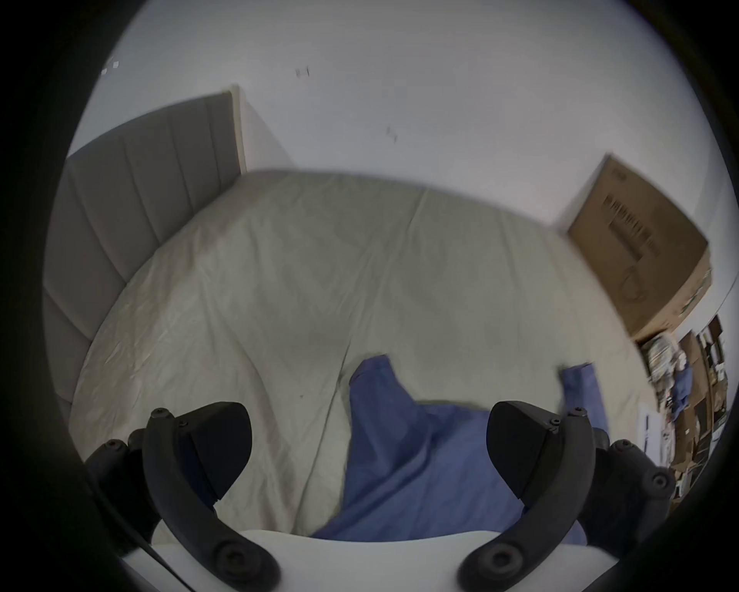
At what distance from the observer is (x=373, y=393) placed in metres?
0.241

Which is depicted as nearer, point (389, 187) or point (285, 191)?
point (285, 191)

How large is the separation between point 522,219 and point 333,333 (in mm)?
849

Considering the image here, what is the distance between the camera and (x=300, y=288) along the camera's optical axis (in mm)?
344

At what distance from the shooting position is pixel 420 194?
655mm

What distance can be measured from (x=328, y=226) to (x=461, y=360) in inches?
15.07

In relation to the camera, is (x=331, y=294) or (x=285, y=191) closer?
(x=331, y=294)

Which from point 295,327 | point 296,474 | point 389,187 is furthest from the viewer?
point 389,187

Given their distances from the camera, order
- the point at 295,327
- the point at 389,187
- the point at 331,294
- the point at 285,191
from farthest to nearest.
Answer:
the point at 389,187 → the point at 285,191 → the point at 331,294 → the point at 295,327

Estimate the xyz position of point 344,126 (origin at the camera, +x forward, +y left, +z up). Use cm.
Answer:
(60.1, 8.6, 58.4)

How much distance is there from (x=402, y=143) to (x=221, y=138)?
63.1 centimetres

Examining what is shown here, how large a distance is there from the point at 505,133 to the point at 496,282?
0.581 metres

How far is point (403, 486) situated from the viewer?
180 mm

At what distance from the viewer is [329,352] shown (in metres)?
0.281

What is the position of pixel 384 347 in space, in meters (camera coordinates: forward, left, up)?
(0.296, -0.020, -0.070)

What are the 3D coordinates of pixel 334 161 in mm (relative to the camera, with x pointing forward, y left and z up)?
(705, 130, 500)

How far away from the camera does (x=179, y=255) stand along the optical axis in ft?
1.196

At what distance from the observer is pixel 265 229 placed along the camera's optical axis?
0.442 m

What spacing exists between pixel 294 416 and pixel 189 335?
0.687ft

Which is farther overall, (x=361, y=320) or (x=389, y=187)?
(x=389, y=187)

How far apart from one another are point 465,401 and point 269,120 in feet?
3.242

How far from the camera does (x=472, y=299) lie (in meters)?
0.377

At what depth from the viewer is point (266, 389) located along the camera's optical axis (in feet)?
0.775
